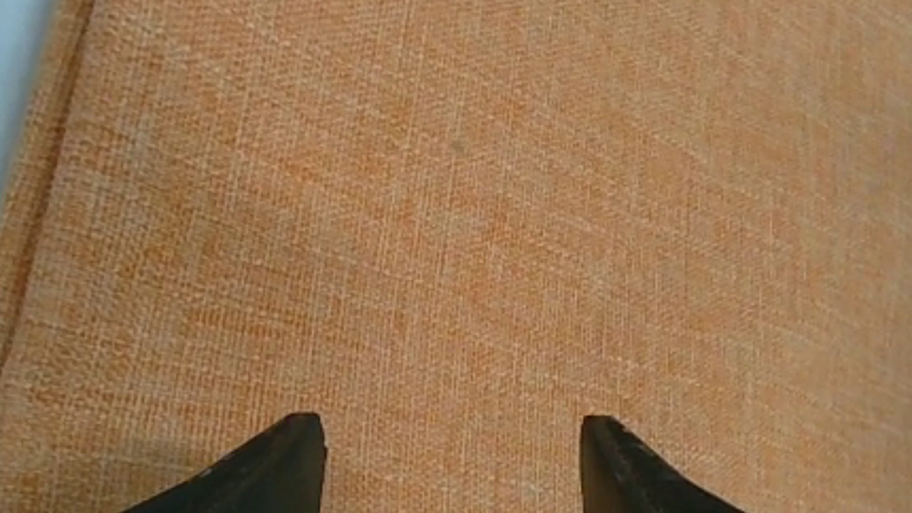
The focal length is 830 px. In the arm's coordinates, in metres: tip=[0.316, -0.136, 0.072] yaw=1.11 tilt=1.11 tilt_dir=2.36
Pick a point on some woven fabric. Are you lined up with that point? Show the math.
Woven fabric: pixel (454, 140)
Going straight down, the gripper lands at: (345, 436)
Error right in the image ~ 0.030 m
Error up in the image ~ 0.080 m
Image right, in the arm's axes = (cos(yaw), sin(yaw)) = (cos(1.11), sin(1.11)) = (0.445, 0.896)
Image up, in the arm's axes = (-sin(yaw), cos(yaw)) = (-0.896, 0.445)
Move = error right * image right + error up * image up = 0.030 * (0.445, 0.896) + 0.080 * (-0.896, 0.445) = (-0.058, 0.062) m
Goal = tip + move = (0.316, -0.136) + (-0.058, 0.062) = (0.258, -0.074) m
Length of the move = sqrt((-0.058)**2 + 0.062**2) = 0.085 m
Lined up (within 0.02 m)? 0.085 >= 0.02, so no
